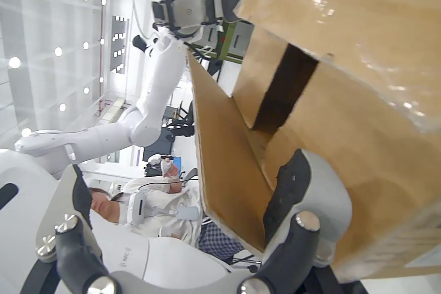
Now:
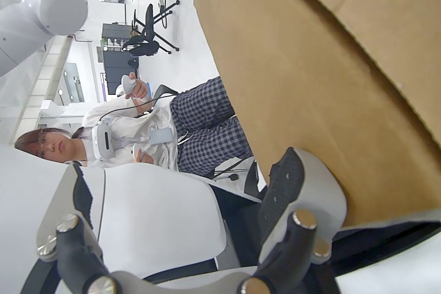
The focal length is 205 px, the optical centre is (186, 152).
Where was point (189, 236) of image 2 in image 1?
out of view
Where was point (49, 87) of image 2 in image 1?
hidden
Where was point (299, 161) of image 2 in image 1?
on the gripper
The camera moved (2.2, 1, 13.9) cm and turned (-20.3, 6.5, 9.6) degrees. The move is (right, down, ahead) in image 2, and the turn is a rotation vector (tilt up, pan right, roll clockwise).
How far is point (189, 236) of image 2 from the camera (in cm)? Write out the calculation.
Same point in image 1: out of view, so can't triangulate
Estimated depth ~ 30.7 cm
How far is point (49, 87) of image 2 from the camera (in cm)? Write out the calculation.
Same point in image 1: hidden, so can't triangulate
Estimated depth ~ 553.7 cm
